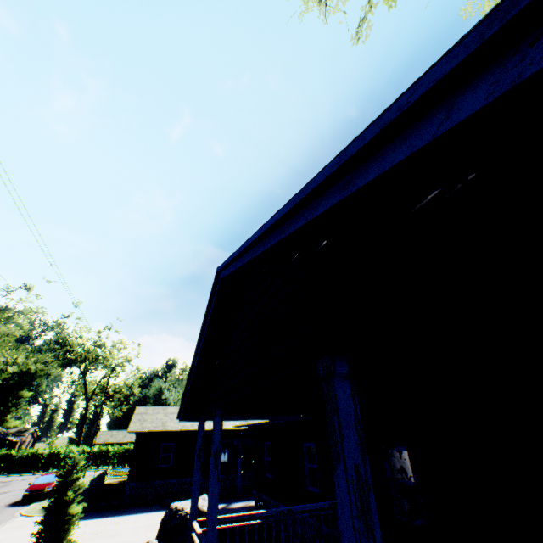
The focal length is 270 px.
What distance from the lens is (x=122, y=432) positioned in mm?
61906

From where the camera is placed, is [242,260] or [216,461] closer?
[242,260]

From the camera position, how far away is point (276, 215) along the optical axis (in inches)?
90.2

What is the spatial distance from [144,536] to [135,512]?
5.46 meters

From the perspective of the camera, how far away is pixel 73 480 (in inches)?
343

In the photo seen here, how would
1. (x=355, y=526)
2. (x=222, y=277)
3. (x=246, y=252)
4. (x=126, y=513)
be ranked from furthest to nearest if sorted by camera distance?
(x=126, y=513)
(x=222, y=277)
(x=246, y=252)
(x=355, y=526)

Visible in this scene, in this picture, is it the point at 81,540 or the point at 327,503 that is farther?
the point at 81,540

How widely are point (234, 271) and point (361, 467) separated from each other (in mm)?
2914

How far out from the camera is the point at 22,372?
70.8m

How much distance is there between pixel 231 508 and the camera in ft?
55.9

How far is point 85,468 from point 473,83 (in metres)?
13.2

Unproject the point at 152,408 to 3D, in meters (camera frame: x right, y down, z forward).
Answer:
(-11.91, 13.69, 27.12)

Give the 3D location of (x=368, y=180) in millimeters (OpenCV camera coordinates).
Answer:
(467, -438, 1305)

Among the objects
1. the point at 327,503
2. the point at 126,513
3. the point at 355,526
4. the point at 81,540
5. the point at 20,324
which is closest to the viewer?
the point at 355,526

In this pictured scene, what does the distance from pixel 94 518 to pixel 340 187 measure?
76.5 feet

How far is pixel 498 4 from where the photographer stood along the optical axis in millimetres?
738

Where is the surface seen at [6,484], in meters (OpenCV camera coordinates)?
(-29.30, 23.58, 30.00)

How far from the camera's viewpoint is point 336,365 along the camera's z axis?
2.23 metres

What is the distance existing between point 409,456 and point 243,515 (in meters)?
4.78

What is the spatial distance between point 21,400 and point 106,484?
62.9 metres

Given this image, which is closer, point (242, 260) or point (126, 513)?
point (242, 260)

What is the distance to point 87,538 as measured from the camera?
12750 millimetres

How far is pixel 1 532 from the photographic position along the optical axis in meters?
13.9
